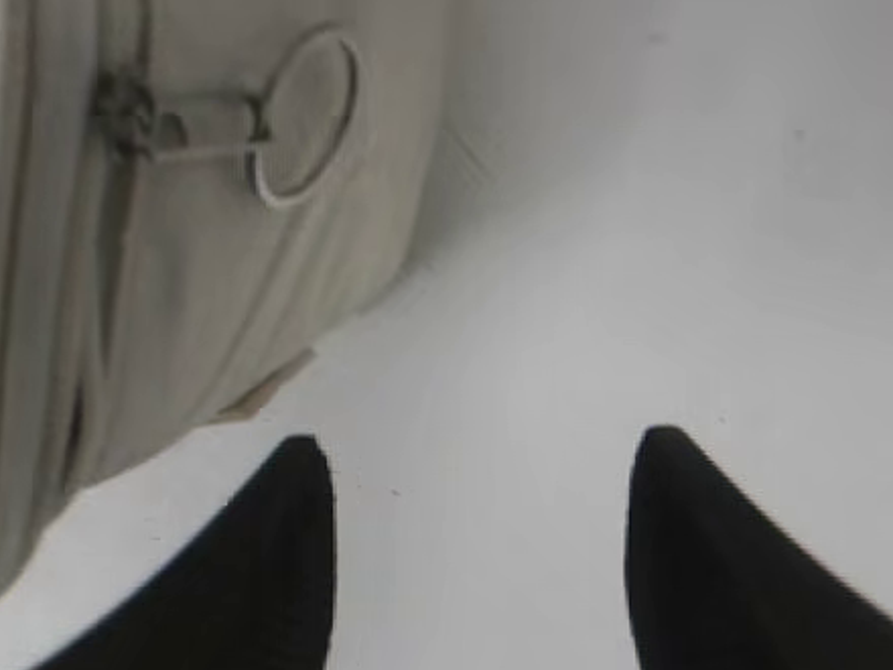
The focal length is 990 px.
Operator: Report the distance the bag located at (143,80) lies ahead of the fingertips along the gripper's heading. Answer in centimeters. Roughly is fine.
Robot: 4 cm more.
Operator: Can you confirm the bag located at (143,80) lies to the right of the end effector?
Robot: no
